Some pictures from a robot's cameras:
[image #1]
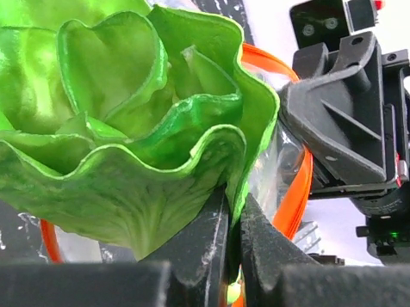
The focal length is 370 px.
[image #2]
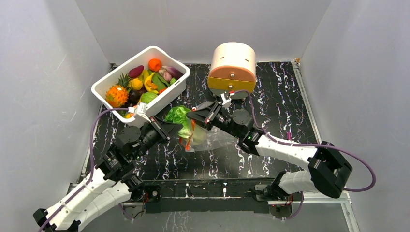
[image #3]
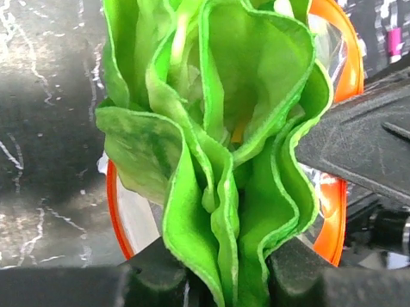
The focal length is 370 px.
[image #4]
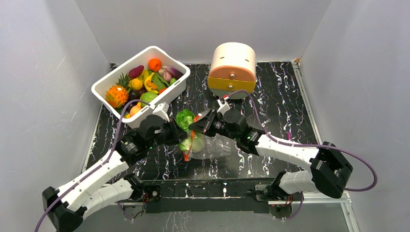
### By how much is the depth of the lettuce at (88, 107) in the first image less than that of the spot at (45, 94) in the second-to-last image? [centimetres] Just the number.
13.3

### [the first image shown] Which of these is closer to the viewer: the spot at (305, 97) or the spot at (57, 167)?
spot at (57, 167)

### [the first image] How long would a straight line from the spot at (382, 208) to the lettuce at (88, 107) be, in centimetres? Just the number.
23.0

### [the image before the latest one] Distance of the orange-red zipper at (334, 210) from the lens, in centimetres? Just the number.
13.6

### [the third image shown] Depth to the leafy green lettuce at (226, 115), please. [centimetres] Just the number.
9.7

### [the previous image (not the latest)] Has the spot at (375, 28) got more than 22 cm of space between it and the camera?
yep

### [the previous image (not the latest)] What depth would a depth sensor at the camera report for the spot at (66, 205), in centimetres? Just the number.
28.9

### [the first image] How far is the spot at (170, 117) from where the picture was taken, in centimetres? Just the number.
12.3

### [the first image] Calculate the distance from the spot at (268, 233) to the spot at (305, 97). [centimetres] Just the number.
8.0

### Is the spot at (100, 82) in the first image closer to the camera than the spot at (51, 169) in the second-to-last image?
yep

